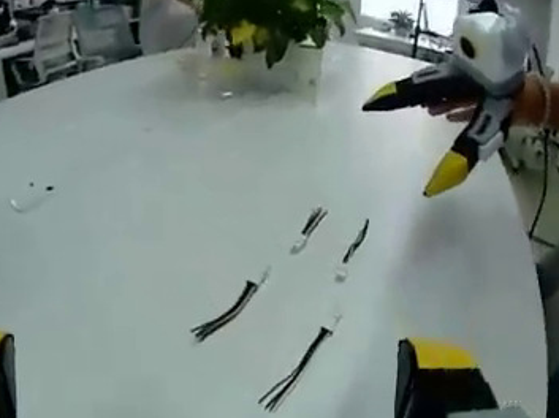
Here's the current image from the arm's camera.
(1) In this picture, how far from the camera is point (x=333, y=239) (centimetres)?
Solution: 33.5 cm
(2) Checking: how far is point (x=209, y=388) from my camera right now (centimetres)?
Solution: 19.4 cm
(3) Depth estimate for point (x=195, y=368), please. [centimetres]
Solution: 20.5 cm
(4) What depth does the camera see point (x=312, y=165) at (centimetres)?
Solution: 45.9 cm
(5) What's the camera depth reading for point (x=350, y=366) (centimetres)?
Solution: 22.0 cm
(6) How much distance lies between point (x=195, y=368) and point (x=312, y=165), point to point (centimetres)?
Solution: 32.1 cm
